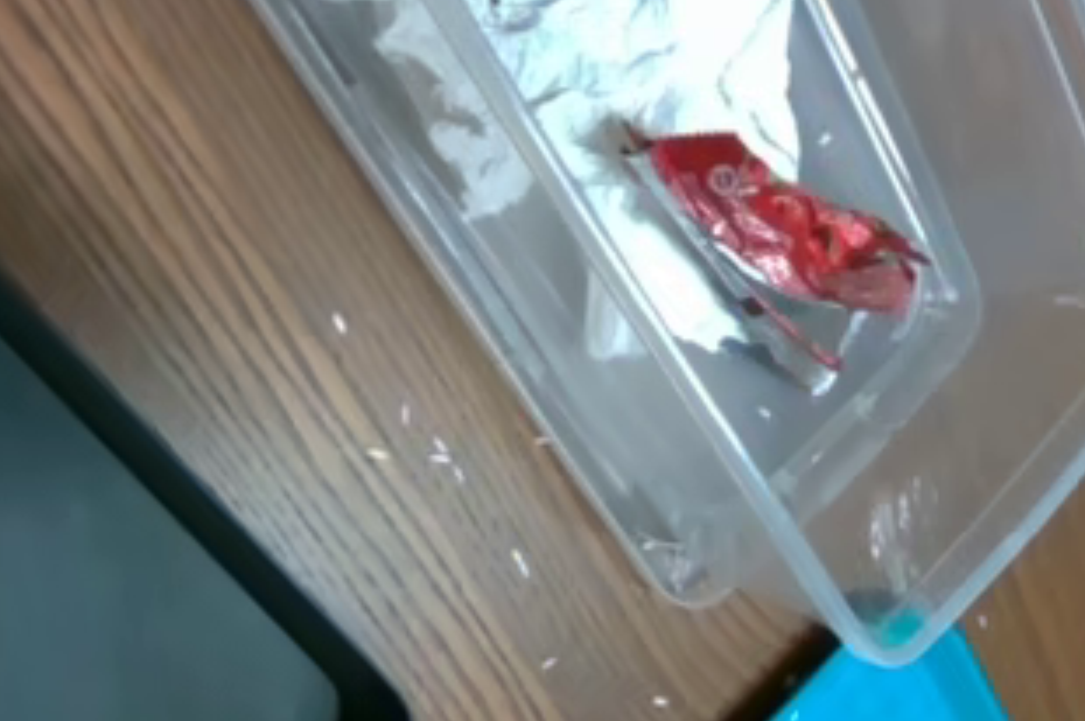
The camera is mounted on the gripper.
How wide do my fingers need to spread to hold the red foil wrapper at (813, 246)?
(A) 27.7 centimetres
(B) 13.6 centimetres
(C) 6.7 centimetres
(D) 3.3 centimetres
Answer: D
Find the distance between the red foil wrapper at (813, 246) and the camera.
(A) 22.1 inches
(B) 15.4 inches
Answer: B
